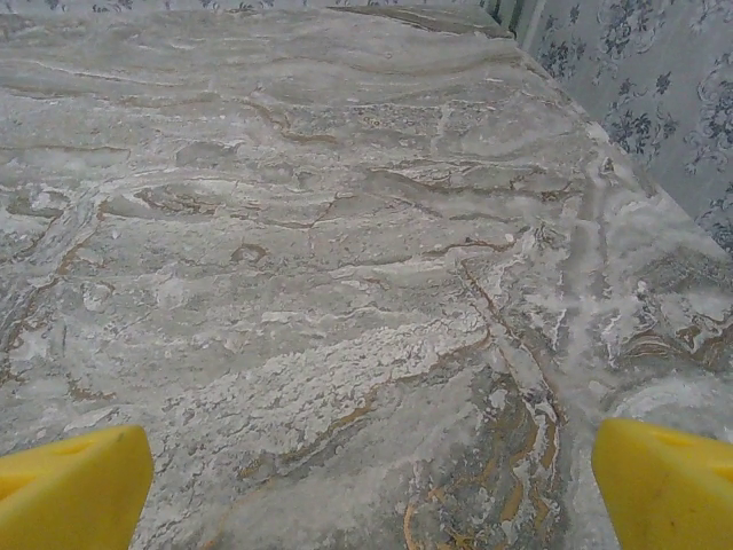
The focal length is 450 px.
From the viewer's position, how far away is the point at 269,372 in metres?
0.165

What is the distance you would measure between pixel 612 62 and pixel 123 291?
383 millimetres

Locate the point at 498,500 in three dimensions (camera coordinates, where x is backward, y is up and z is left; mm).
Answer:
(-144, -73, -42)

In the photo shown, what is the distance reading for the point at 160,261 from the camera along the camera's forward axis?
0.634 ft

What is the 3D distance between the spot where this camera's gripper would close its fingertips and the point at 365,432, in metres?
0.064

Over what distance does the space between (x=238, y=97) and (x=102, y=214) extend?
0.117m

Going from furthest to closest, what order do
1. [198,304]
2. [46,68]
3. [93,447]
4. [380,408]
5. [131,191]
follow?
[46,68], [131,191], [198,304], [380,408], [93,447]

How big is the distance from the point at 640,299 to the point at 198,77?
0.287 m

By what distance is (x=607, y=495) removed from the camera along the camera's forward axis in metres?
0.091

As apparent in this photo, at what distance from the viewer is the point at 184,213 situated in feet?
0.696

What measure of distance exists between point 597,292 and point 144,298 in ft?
0.642

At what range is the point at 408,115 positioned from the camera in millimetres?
281

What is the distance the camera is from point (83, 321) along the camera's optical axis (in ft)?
0.565

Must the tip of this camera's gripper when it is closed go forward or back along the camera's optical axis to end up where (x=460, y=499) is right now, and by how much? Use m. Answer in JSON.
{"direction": "forward", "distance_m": 0.050}

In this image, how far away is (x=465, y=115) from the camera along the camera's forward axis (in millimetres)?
287

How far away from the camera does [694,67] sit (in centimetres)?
29.0

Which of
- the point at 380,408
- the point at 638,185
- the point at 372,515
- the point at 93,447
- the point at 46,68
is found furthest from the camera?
the point at 46,68

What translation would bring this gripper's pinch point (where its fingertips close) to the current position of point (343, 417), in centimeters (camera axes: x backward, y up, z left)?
(-6.4, -1.4, 1.0)

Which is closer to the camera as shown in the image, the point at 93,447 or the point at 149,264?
the point at 93,447

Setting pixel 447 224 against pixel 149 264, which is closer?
pixel 149 264

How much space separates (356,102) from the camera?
285mm

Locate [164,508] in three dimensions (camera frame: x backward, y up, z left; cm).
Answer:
(-13.5, -7.1, 6.2)

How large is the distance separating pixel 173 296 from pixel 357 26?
28.0 centimetres

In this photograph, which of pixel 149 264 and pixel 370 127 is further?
pixel 370 127

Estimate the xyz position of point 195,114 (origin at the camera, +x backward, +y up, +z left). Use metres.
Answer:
(-0.264, 0.096, 0.102)

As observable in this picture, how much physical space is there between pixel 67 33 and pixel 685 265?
0.415 meters

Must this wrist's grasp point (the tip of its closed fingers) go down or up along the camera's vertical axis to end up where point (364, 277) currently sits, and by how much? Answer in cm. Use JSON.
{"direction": "up", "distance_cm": 3.4}
